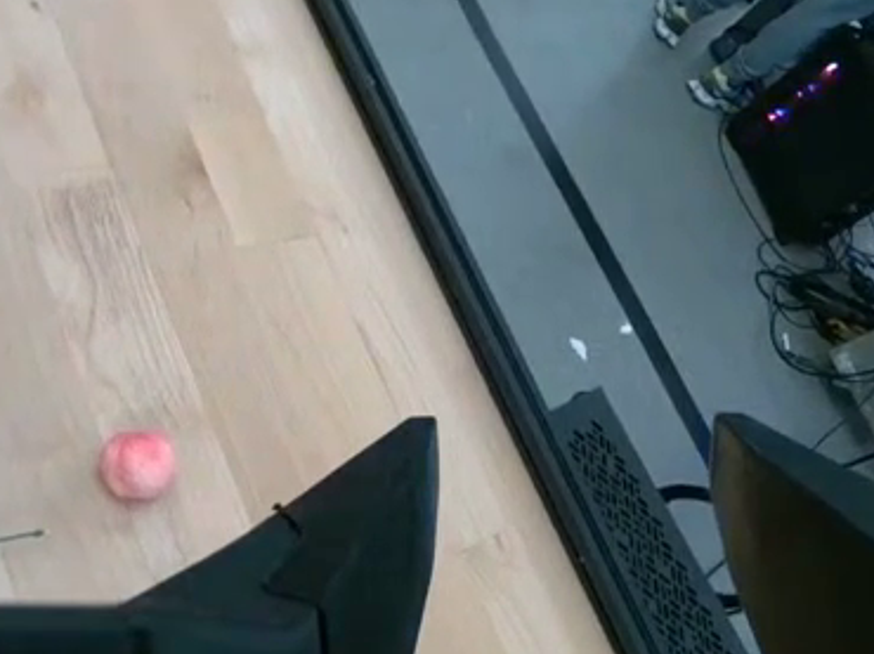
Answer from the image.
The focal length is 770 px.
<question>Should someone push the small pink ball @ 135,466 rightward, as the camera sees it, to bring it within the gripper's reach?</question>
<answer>yes</answer>
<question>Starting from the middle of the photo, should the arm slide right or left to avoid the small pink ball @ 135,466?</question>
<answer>right</answer>
